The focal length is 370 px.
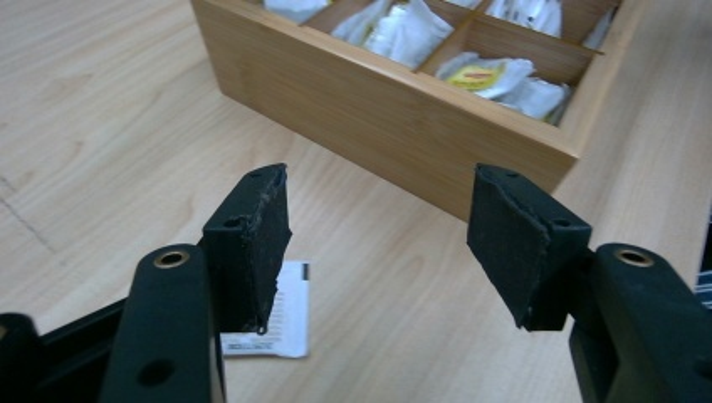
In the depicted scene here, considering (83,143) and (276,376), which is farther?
(83,143)

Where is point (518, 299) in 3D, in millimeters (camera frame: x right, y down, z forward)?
(34, 21, 77)

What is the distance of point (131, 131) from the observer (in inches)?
9.85

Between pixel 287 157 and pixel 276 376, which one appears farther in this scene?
pixel 287 157

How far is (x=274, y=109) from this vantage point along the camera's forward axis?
0.807ft

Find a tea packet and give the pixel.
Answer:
[281,309]

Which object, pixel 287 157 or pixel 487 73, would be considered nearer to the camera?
pixel 487 73

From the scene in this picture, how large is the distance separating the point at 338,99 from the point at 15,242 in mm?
195

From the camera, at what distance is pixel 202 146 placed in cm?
24.3

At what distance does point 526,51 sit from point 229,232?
0.202m

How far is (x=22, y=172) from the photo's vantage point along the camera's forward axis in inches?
9.01

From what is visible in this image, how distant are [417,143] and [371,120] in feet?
0.092

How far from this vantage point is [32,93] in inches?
10.70

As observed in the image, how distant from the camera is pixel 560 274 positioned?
6.9 cm

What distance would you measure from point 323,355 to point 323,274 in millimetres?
40

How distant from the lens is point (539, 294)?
0.071 metres

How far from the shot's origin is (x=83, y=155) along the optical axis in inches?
9.34

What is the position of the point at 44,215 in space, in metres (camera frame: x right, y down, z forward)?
(-0.182, 0.008, 0.211)
